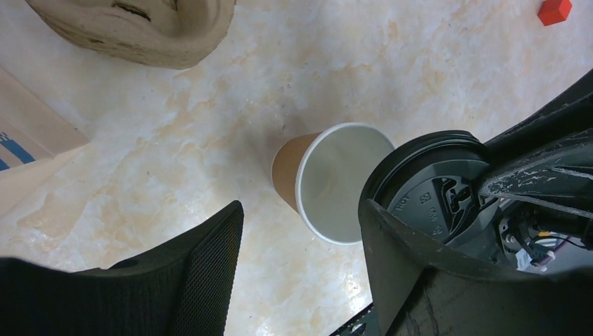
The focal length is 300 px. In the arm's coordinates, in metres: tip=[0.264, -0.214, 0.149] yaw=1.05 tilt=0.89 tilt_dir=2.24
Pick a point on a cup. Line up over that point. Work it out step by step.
Cup: pixel (326, 161)
Where the gripper would land: (238, 180)
Offset right in the picture ≈ 0.080 m
Offset up in the picture ≈ 0.017 m
Picture right, in the arm's axes = (cos(yaw), sin(yaw)) = (cos(1.05), sin(1.05)) = (0.498, 0.867)
Picture up, in the arm's axes = (-sin(yaw), cos(yaw)) = (-0.867, 0.498)
Move = offset right * picture right + offset up * picture up = 0.080 * (0.498, 0.867) + 0.017 * (-0.867, 0.498) = (0.025, 0.078) m
Goal = tip + move = (0.264, -0.214) + (0.025, 0.078) = (0.289, -0.136) m
Length of the move = sqrt(0.025^2 + 0.078^2) = 0.082 m
Lined up before the move (within 0.02 m)? 0.082 >= 0.02, so no
